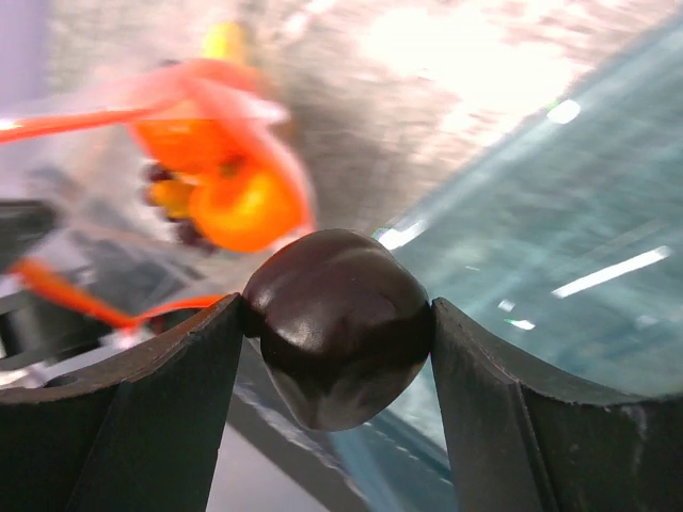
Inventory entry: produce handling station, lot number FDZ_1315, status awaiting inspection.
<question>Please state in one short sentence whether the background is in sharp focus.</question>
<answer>The background is noticeably blurred.</answer>
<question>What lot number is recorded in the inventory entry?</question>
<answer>Lot number FDZ_1315</answer>
<question>From the camera, how far is the dark plum @ column 339, row 325? Roughly is fine.</question>
<answer>12 centimetres</answer>
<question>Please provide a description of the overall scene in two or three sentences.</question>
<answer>A gripper with dark fingers holds a glossy, dark, rounded object resembling a plum above a pale speckled surface. To the left is a clear container with an orange-red rim holding orange, yellow and dark items. To the right is a translucent, greenish container with bright reflections.</answer>
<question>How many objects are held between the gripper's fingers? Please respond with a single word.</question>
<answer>One</answer>
